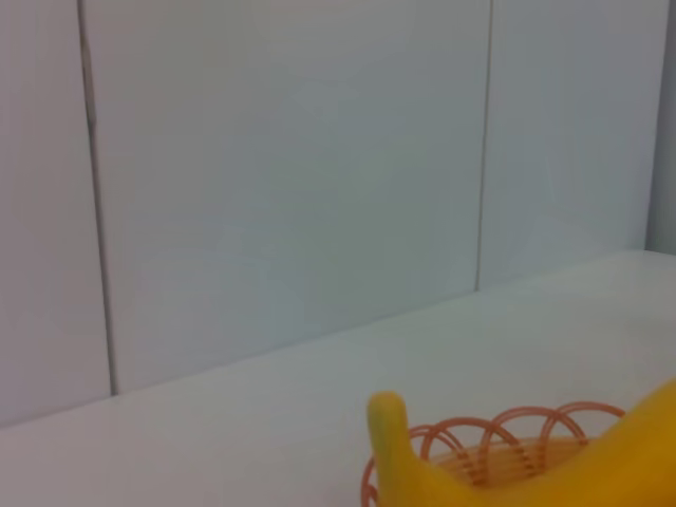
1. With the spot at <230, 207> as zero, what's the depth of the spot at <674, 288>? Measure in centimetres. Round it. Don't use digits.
twenty-two centimetres
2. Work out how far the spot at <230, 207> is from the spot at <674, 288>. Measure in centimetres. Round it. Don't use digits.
fifty centimetres
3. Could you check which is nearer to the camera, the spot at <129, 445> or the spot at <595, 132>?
the spot at <129, 445>
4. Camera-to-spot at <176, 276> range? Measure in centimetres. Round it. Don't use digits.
forty-five centimetres
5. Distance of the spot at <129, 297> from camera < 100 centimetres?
yep
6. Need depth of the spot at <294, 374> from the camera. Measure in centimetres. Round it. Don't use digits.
forty-eight centimetres
